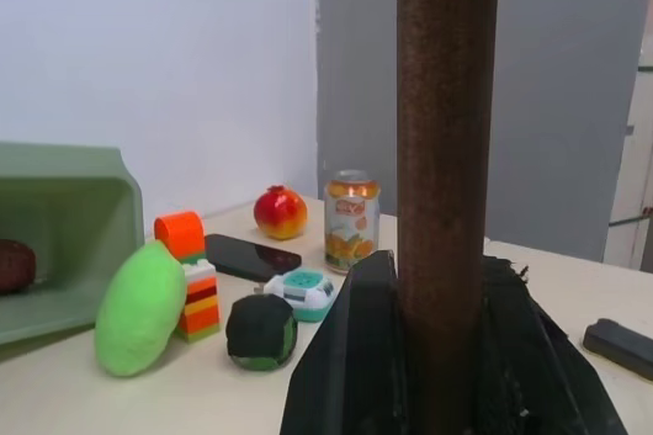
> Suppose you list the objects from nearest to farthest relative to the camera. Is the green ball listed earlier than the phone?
yes
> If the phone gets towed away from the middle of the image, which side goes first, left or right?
left
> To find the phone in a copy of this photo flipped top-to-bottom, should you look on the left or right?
left
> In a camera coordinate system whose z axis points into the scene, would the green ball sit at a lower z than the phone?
yes
